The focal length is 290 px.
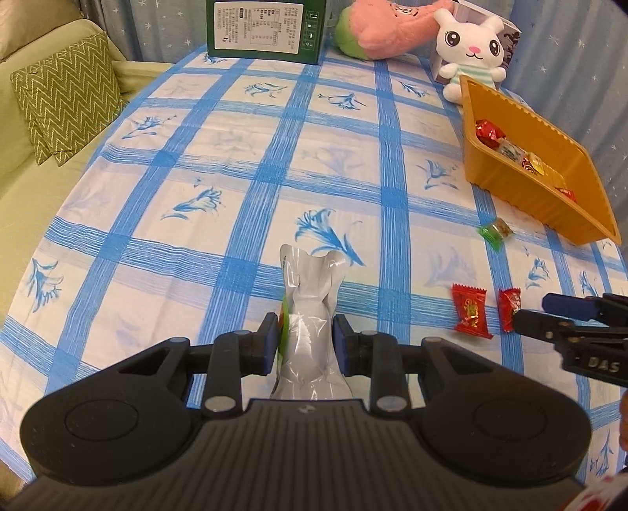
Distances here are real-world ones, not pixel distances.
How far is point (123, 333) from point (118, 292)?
0.113 ft

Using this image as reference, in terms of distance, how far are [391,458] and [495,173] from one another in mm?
314

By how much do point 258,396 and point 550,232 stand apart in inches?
14.97

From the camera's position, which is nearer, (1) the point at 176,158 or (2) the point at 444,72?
(1) the point at 176,158

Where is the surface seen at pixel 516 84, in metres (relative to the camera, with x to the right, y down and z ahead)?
(0.578, -0.454, 0.558)

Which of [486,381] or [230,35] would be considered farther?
[230,35]

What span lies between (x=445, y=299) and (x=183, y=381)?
0.682ft

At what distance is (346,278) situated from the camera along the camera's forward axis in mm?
222

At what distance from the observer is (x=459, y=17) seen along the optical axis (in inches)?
13.72

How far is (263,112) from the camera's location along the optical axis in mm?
330

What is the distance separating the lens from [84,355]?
0.161 m

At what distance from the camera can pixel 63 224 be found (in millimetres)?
216

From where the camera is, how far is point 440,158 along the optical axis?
320 millimetres

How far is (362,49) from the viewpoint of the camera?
1.426ft

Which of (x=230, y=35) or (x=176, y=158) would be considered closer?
(x=176, y=158)

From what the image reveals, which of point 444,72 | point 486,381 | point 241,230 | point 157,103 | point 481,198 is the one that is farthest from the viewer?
point 444,72

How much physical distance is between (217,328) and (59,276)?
0.521 ft

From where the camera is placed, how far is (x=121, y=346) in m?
0.171

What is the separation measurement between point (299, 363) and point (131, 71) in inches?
46.99

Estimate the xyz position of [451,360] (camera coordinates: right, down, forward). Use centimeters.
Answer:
(4.6, 3.5, 8.0)

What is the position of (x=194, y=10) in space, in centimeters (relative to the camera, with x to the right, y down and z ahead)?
(-39.9, -84.4, 72.1)

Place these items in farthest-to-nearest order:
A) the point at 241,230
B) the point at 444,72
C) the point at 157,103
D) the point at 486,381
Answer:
the point at 444,72
the point at 157,103
the point at 241,230
the point at 486,381

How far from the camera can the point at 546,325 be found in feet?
0.466
